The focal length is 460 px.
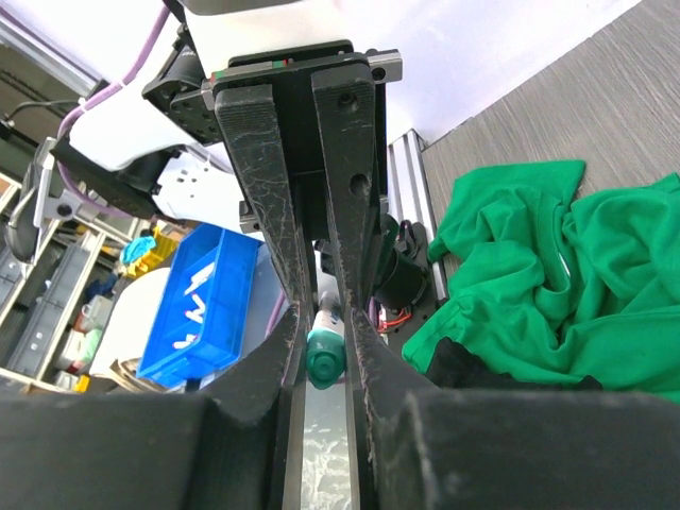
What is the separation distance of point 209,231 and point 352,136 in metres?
0.833

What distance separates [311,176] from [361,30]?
497 millimetres

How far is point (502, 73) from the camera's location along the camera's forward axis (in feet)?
2.174

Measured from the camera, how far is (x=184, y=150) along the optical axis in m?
0.479

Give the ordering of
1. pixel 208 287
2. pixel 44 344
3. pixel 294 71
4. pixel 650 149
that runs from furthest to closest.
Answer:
pixel 44 344
pixel 208 287
pixel 650 149
pixel 294 71

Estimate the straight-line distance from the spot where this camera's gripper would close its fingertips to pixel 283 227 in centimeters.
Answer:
5.1

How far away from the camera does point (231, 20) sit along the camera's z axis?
167 mm

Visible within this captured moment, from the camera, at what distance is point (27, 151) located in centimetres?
369.5

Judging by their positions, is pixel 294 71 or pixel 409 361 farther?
pixel 409 361

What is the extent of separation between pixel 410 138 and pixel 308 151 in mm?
566

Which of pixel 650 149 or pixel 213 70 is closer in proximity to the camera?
pixel 213 70

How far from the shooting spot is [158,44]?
1.057 ft

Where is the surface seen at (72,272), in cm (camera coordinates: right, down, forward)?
(-224.9, 14.8, 381.8)

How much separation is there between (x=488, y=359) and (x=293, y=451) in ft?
1.151

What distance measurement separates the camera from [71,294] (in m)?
3.691

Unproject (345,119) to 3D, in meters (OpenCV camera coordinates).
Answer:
(0.002, -0.050, 0.170)

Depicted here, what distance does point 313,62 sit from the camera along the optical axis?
171 mm

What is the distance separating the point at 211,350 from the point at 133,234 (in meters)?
4.090

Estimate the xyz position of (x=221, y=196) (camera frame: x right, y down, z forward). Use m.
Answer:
(-0.122, -0.061, 0.473)

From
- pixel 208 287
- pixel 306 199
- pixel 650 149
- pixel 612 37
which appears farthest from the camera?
pixel 208 287

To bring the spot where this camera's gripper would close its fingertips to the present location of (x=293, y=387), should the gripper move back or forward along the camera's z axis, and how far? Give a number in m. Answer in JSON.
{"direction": "back", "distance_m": 0.063}

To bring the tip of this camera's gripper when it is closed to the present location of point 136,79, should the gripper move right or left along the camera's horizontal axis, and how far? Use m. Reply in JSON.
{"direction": "left", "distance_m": 0.144}

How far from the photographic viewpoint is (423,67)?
26.00 inches

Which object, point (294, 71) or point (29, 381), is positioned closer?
point (294, 71)

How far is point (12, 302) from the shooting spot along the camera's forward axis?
3.291 meters

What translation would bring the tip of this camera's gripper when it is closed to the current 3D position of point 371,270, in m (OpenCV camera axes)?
(0.019, -0.013, 0.057)
